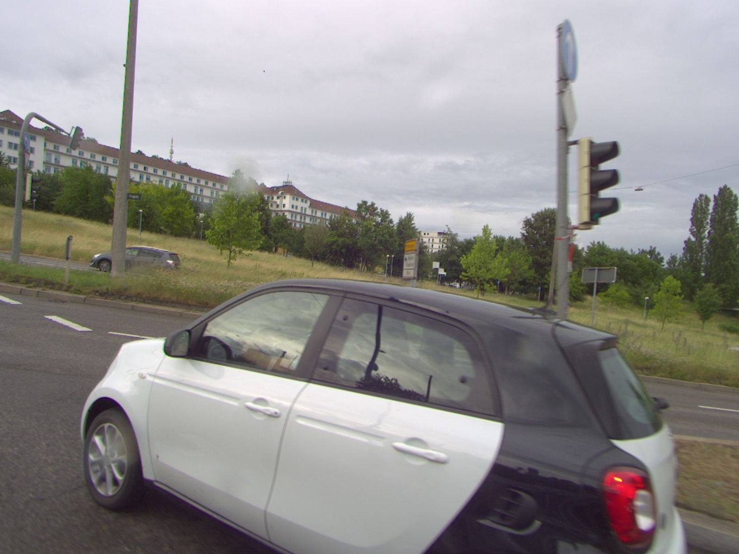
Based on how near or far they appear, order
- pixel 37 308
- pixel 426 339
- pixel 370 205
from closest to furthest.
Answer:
pixel 426 339, pixel 37 308, pixel 370 205

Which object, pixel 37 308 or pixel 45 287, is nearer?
pixel 37 308

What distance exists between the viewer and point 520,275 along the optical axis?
61678 mm

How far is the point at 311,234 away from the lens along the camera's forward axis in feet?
182

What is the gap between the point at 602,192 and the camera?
15.1ft

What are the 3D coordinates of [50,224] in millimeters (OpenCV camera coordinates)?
(-34764, -5513, 50765)

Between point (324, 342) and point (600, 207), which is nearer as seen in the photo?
point (324, 342)

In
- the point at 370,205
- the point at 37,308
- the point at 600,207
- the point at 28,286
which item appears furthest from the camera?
the point at 370,205

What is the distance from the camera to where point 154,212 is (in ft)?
212

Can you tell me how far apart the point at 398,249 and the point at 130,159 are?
6159 centimetres

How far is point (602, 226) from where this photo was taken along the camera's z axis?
15.2 ft

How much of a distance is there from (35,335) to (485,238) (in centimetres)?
3530

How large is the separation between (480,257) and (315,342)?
37122 mm

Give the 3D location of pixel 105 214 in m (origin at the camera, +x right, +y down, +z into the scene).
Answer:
(-46.15, -10.49, 81.35)

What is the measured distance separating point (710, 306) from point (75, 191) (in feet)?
341

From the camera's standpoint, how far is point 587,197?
448cm

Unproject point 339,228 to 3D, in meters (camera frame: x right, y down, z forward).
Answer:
(-4.71, -7.29, 72.22)

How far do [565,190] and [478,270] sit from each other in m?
36.2

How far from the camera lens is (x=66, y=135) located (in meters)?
21.1

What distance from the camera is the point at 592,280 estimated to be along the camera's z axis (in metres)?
19.4

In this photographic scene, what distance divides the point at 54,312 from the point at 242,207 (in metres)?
26.9

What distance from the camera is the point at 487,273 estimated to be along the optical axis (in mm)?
38857

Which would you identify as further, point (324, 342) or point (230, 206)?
point (230, 206)
